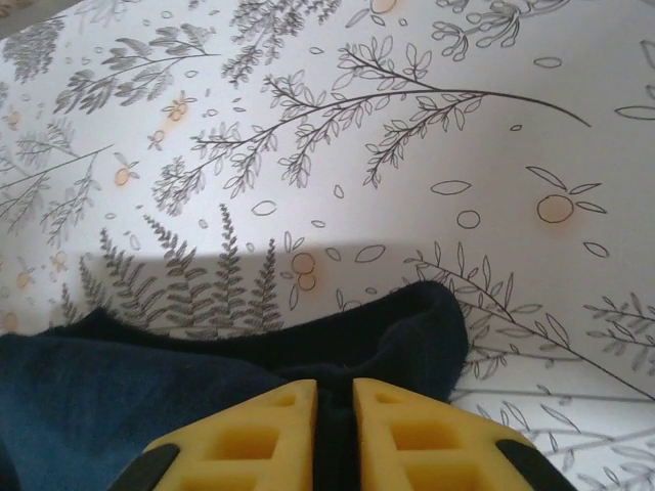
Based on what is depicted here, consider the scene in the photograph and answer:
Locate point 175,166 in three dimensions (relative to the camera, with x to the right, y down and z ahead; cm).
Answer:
(-6.6, -3.4, 17.0)

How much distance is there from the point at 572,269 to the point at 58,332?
0.216 meters

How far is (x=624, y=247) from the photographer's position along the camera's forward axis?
100 millimetres

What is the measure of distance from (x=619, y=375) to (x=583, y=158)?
0.056 meters

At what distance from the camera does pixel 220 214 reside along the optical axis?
0.157 m

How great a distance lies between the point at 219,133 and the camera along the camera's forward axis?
161 millimetres

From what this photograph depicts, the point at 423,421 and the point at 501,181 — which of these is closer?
the point at 423,421

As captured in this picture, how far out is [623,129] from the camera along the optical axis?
0.102 m

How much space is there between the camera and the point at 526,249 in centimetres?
10.9

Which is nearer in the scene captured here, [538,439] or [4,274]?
[538,439]

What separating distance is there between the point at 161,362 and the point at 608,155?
0.157 meters

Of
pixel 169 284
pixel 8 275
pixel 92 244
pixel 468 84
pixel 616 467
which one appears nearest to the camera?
pixel 616 467

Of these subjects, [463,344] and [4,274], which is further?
[4,274]

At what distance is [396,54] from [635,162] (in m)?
0.076

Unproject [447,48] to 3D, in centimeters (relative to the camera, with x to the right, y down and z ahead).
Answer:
(3.7, -6.2, 12.4)

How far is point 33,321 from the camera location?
0.672 feet

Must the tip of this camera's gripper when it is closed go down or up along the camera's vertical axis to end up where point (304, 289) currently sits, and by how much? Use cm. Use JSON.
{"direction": "up", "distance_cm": 2.0}

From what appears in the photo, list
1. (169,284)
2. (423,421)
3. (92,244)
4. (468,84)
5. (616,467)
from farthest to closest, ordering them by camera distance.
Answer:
(92,244), (169,284), (468,84), (616,467), (423,421)

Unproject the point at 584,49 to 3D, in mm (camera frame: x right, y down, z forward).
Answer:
(69, -53, 108)

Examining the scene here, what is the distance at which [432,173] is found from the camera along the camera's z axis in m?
0.123

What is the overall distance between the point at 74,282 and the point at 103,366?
61 mm

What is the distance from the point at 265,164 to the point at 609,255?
0.369ft

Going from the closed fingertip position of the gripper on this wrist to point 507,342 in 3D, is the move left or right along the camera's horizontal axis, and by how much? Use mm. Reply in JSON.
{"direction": "right", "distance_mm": 47}

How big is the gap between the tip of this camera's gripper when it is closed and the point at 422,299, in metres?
0.041

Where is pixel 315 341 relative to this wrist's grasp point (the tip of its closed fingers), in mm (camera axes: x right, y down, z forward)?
(-6, -4, 40)

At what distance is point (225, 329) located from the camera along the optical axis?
151 mm

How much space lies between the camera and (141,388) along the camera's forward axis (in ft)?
0.476
